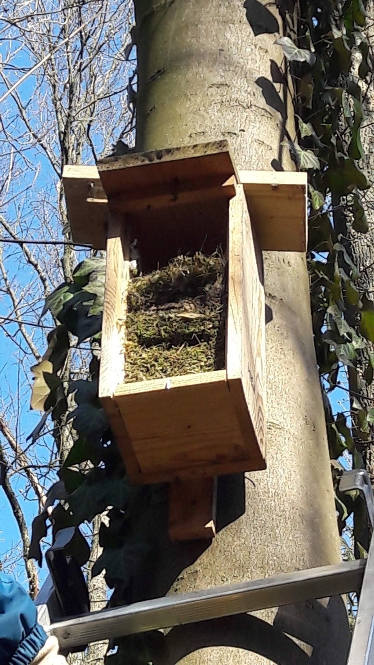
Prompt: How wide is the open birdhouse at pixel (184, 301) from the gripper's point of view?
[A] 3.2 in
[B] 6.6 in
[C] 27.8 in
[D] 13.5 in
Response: B

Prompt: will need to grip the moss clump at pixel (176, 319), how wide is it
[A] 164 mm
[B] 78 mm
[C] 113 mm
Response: C

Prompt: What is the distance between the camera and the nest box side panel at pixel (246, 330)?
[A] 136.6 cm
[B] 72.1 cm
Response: A

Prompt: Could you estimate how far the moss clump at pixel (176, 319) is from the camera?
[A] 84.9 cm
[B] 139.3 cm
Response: B

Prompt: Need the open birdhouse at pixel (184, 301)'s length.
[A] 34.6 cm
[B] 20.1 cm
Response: A

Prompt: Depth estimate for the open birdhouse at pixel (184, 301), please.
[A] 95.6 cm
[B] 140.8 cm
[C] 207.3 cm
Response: B

